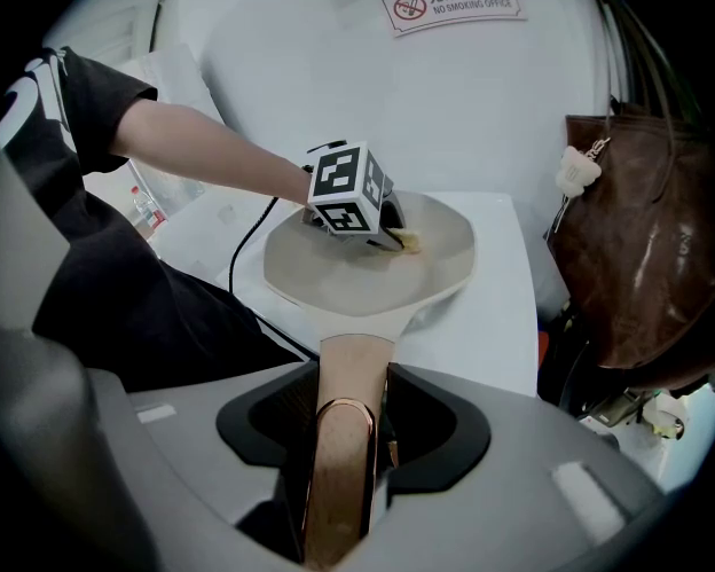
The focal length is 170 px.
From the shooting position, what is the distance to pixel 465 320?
175 millimetres

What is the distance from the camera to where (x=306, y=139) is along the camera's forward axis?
0.415m

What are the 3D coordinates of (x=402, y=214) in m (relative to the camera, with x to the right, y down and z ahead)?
(0.082, -0.128, 0.293)

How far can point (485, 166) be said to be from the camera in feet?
0.890

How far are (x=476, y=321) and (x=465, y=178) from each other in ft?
1.093

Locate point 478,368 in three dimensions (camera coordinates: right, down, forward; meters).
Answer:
(0.118, 0.081, 0.141)

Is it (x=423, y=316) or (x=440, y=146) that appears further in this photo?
(x=440, y=146)

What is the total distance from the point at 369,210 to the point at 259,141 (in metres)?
0.658

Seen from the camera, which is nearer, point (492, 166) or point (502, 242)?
point (502, 242)

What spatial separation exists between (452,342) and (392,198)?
23.1cm

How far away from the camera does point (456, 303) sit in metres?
0.191

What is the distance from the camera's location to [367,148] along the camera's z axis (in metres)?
0.147

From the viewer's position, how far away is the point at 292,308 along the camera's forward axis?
27.3 cm

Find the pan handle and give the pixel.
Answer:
(351, 378)

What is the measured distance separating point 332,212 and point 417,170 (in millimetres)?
314

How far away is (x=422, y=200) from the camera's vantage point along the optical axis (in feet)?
0.902

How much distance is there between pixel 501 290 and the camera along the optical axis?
177 millimetres

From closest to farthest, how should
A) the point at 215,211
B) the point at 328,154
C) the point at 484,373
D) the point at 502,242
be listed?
the point at 484,373 → the point at 328,154 → the point at 502,242 → the point at 215,211
